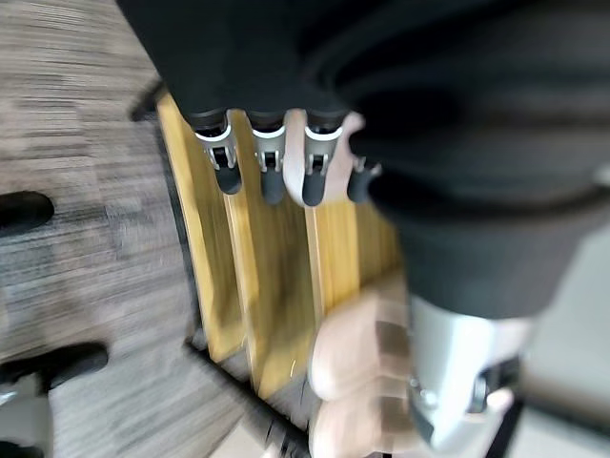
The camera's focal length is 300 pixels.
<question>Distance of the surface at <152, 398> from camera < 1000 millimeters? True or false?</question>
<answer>true</answer>
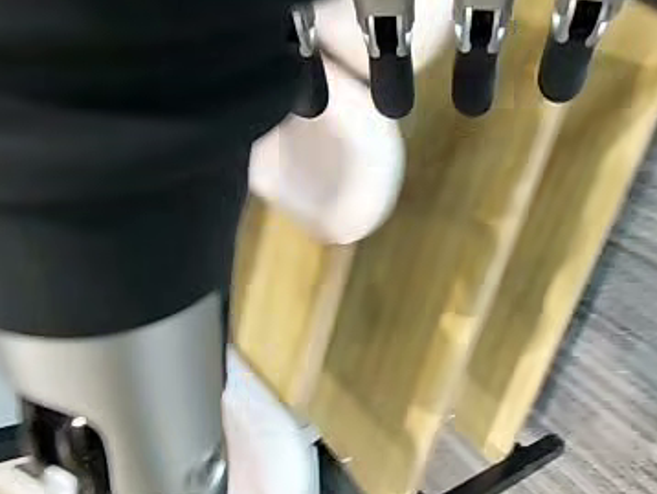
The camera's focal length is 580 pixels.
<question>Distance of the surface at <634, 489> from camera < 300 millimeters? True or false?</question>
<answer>false</answer>
